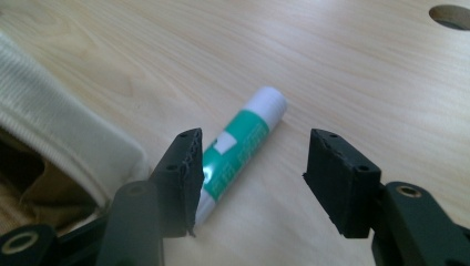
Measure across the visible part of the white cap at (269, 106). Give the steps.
Real size: about 2.2 cm
Opposite edges: (254, 95), (280, 115)
Apparent size = sqrt((280 - 254)^2 + (115 - 95)^2) = 33 px
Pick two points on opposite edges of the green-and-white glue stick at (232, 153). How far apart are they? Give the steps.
Real size: about 2.3 cm
Opposite edges: (214, 140), (245, 163)
Apparent size = sqrt((245 - 214)^2 + (163 - 140)^2) = 39 px
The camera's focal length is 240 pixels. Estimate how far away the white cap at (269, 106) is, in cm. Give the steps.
Distance = focal length * real size / apparent size = 240 * 2.2 / 33 = 16.0 cm
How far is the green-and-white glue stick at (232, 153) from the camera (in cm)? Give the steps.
Distance = focal length * real size / apparent size = 240 * 2.3 / 39 = 14.2 cm
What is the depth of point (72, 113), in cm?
9.2
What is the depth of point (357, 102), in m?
0.189
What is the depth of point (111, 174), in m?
0.118
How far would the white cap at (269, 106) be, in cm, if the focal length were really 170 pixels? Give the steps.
Distance = focal length * real size / apparent size = 170 * 2.2 / 33 = 11.3 cm
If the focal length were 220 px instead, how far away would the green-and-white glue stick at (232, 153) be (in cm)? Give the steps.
Distance = focal length * real size / apparent size = 220 * 2.3 / 39 = 13.0 cm
